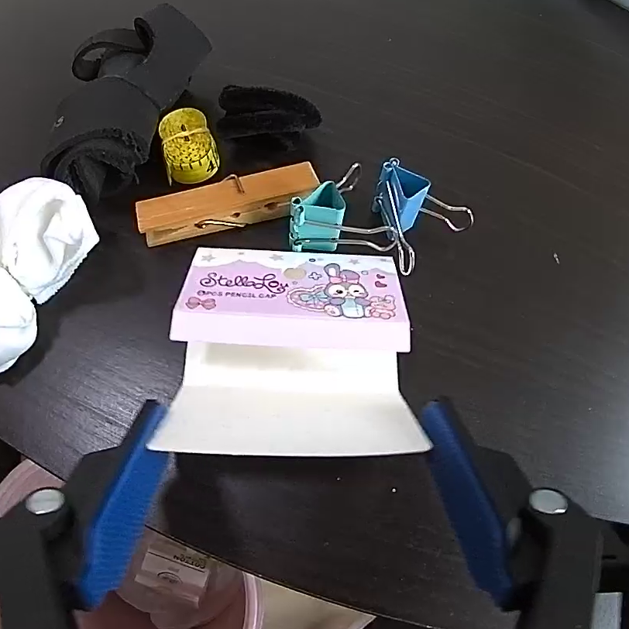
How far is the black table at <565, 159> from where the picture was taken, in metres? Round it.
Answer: Somewhere near 0.18 metres.
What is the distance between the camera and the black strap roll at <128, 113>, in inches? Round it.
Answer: I'd estimate 6 inches.
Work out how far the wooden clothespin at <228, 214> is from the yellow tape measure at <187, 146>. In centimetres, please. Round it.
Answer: ~3 centimetres
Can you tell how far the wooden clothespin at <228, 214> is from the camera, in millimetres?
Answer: It's roughly 152 millimetres from the lens.
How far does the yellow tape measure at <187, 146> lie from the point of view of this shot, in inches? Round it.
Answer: The yellow tape measure at <187, 146> sits about 6 inches away.
